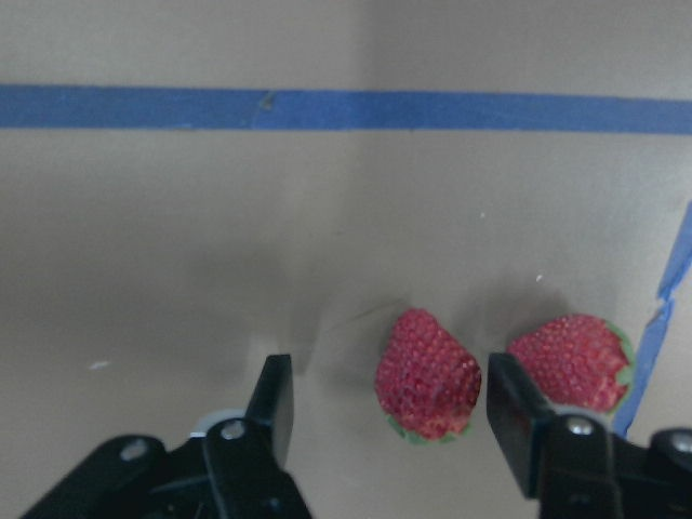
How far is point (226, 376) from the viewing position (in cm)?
15.6

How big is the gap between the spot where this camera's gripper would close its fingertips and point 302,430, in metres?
0.037

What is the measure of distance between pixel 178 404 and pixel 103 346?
0.030 m

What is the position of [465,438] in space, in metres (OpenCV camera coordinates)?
(0.041, 0.067, 0.188)

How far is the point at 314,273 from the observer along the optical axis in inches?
5.80

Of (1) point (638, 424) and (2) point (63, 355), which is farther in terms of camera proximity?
(1) point (638, 424)

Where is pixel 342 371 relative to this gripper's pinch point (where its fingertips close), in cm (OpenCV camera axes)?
(-1.5, -0.2, 0.5)

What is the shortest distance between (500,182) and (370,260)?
0.044m

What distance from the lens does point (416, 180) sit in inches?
5.58

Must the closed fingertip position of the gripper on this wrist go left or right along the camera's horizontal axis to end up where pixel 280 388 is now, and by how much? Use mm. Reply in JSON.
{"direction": "left", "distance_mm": 31}

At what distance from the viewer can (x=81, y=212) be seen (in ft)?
0.419

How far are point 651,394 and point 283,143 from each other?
0.565 ft

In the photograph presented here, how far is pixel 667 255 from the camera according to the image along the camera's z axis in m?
0.171

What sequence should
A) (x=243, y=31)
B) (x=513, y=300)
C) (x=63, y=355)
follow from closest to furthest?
(x=243, y=31) → (x=63, y=355) → (x=513, y=300)

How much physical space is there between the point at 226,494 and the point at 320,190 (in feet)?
0.264

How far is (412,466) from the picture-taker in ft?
0.617

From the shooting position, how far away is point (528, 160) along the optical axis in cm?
14.6

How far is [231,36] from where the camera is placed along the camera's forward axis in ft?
0.387

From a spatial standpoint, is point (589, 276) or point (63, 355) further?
point (589, 276)

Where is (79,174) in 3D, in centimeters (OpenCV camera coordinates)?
(-6.8, -2.1, 12.4)

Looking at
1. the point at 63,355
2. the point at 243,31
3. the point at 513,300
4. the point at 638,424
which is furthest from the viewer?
the point at 638,424

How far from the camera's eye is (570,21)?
132 millimetres

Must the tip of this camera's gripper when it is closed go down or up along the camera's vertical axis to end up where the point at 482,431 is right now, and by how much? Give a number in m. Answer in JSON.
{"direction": "down", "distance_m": 0.026}

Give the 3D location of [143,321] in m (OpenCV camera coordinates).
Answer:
(-0.060, 0.018, 0.143)

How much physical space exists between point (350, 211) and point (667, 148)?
0.099 m

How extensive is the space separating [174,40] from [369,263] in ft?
0.252

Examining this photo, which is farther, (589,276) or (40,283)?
(589,276)
